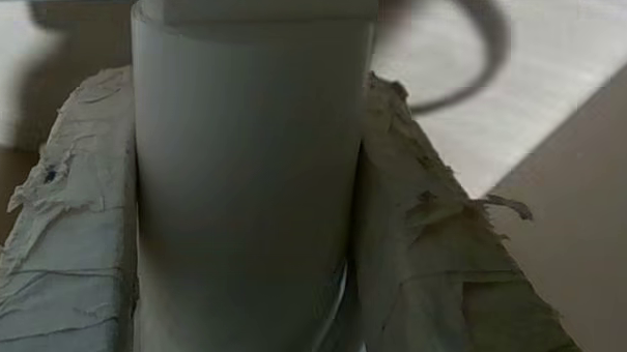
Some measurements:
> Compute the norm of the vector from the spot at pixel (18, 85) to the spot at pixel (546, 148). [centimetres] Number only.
18.6
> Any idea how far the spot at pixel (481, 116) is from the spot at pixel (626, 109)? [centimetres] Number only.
4.4
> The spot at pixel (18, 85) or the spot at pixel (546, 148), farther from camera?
spot at pixel (546, 148)
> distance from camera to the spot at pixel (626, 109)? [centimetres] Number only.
23.2
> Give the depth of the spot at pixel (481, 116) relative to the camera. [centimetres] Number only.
25.4
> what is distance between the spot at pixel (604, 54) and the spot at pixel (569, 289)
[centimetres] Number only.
7.7
